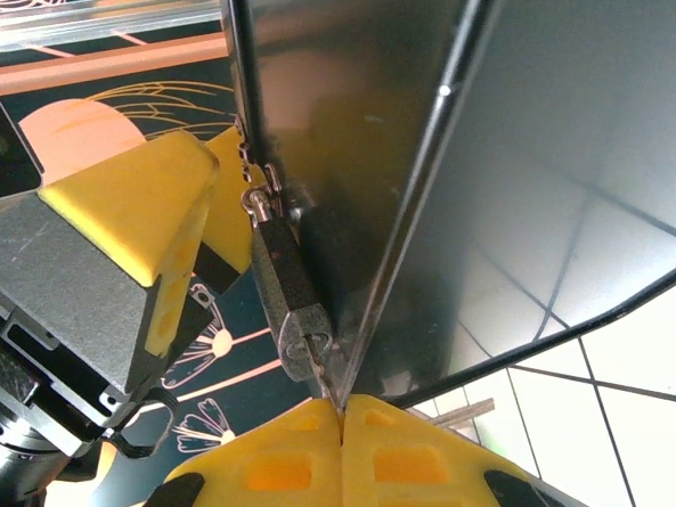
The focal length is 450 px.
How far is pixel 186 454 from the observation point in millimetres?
672

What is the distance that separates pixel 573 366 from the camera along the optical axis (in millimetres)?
297

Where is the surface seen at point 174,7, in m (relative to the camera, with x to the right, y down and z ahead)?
(-0.268, -0.405, 0.734)

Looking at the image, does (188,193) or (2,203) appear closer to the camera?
(188,193)

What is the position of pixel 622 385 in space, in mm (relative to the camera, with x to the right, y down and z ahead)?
(165, 77, 260)

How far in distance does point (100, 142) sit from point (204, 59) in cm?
22.0

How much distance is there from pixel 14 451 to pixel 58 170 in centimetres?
63.2

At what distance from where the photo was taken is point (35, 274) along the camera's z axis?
0.11m

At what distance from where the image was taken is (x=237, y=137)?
0.578ft

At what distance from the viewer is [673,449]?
0.24 meters

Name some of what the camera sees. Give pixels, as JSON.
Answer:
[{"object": "key", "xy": [325, 390]}, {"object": "padlock", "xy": [290, 294]}]

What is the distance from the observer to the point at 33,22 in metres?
0.68

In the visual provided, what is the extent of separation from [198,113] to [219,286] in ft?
2.04

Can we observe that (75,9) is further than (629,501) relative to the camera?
Yes

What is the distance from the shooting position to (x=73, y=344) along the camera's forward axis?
4.63 inches

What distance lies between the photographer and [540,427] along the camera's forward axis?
0.35 metres

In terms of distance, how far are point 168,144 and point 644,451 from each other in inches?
11.71

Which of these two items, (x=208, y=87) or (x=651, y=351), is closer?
(x=651, y=351)
